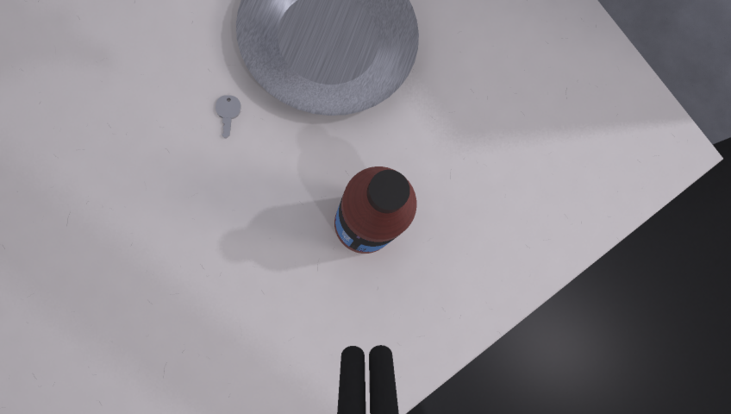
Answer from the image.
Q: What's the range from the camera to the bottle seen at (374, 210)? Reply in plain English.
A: Roughly 38.0 centimetres from the viewpoint.
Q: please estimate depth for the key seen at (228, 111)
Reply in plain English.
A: Looks like 50.9 centimetres.
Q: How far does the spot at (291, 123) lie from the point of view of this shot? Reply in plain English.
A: Roughly 51.8 centimetres from the viewpoint.
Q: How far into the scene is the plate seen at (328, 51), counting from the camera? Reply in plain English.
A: Roughly 53.5 centimetres from the viewpoint.
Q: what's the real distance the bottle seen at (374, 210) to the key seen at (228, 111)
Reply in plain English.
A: approx 21.7 centimetres
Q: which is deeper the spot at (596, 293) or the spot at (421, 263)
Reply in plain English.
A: the spot at (596, 293)
